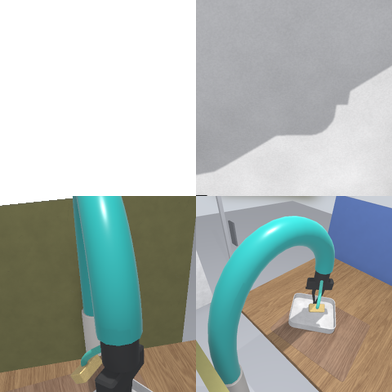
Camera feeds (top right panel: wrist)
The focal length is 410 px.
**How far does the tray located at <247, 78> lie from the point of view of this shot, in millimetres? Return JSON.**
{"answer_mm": 159}

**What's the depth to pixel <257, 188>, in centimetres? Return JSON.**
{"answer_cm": 19.8}

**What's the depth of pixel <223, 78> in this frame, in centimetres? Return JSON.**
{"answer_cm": 15.7}

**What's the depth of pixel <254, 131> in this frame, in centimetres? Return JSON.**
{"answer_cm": 17.6}

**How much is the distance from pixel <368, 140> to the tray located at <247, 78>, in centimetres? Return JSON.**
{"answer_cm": 6.3}

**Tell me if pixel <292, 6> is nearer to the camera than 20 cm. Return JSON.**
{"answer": true}

